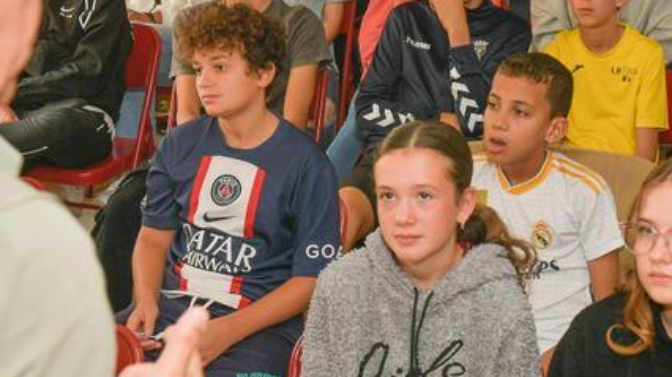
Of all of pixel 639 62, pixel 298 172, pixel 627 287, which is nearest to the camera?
pixel 627 287

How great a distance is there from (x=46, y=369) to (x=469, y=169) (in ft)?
6.40

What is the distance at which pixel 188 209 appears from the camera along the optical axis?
335cm

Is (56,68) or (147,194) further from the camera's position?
(56,68)

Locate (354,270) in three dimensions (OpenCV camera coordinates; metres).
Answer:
(0.04, 0.17, 2.67)

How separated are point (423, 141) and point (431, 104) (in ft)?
5.26

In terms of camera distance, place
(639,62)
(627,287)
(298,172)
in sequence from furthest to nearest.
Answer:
(639,62) > (298,172) > (627,287)

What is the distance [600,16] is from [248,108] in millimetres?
1423

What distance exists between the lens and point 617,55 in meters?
4.20

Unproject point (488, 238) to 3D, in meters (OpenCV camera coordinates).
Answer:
(0.32, 0.11, 2.77)

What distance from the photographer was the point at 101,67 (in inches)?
183

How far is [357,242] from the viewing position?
382 cm

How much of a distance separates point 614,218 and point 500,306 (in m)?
0.82

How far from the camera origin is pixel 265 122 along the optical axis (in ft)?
11.1

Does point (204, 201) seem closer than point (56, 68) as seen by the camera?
Yes

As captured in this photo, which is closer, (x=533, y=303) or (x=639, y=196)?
(x=639, y=196)

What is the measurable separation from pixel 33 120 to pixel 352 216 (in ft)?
4.33

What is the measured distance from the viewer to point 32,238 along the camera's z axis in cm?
91

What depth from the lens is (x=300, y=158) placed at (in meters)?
3.28

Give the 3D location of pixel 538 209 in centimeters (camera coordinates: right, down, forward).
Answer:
(51, 5, 330)

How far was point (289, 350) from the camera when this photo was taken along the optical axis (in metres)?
3.18

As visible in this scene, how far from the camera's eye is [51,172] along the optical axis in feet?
15.0

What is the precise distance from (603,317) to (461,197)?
0.46 meters
